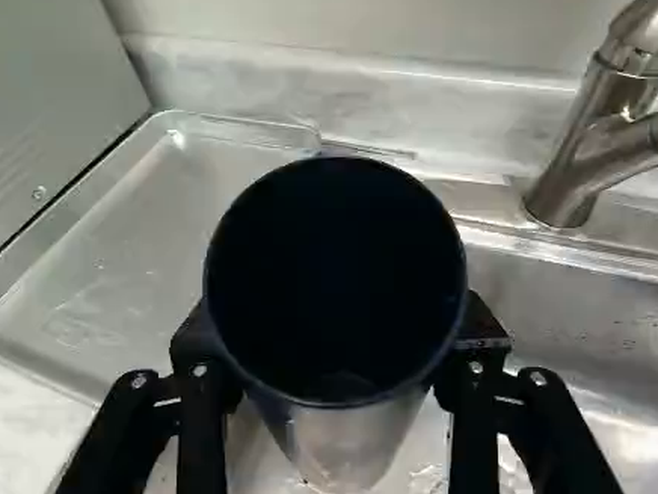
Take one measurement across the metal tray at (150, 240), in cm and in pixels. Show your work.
Real size ≈ 31.5 cm
Opposite edges: (25, 371), (264, 122)
Size in the image = √((264 - 25)² + (371 - 122)²) = 345 px
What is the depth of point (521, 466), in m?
0.369
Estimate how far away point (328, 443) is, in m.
0.107
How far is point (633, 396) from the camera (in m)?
0.361
